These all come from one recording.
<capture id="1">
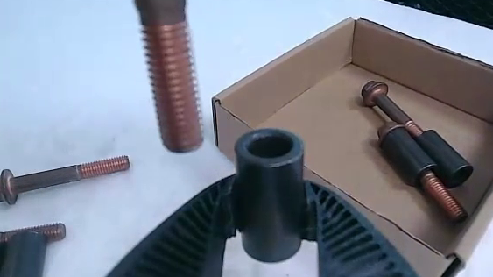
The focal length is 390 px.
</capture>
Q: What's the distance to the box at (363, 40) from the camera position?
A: 12.7 inches
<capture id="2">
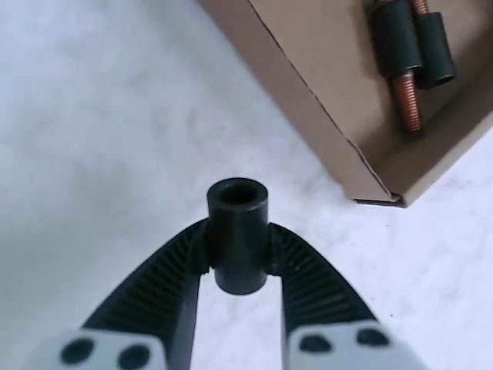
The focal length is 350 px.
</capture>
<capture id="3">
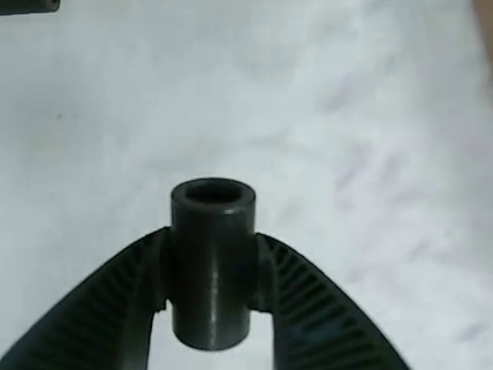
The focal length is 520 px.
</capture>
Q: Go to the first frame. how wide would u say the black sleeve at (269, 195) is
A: 0.9 inches
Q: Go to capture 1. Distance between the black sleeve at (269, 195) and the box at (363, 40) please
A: 9.4 inches
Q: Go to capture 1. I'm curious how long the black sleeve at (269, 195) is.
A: 1.7 inches
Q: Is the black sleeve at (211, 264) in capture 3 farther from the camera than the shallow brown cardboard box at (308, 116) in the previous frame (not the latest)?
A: No
